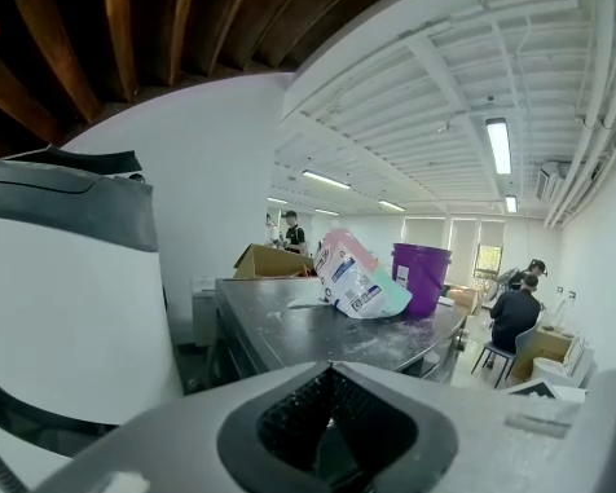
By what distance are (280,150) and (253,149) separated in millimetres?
2140

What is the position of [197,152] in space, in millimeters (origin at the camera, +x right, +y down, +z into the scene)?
(-756, -650, 1209)

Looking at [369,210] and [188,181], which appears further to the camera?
[369,210]

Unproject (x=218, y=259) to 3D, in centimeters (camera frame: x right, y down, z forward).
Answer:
(-67.6, 8.9, 141.7)

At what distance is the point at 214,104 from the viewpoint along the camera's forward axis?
3.929 ft

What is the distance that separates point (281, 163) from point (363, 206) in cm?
216.5

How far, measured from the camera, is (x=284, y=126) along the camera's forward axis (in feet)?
7.957

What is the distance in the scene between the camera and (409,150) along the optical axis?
8.444 ft

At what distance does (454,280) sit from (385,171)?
313.1cm

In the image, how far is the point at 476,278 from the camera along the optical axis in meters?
3.660

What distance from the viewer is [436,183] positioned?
337.7cm

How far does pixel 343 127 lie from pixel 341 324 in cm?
276.4

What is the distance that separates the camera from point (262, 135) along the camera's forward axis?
1485 millimetres

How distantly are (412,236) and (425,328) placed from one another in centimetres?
474.5

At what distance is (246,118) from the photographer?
4.504 ft

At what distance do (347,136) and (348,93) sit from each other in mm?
876

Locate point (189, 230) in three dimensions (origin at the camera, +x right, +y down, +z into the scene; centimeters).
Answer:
(-81.8, -11.8, 126.8)

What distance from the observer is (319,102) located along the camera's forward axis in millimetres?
2004

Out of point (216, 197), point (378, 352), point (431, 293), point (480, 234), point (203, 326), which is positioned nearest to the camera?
point (378, 352)

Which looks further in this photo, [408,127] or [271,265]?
[408,127]

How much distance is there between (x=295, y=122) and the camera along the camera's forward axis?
2.333 metres

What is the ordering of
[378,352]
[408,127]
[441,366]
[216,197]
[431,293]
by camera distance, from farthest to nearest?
1. [408,127]
2. [216,197]
3. [431,293]
4. [441,366]
5. [378,352]

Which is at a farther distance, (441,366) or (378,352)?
(441,366)
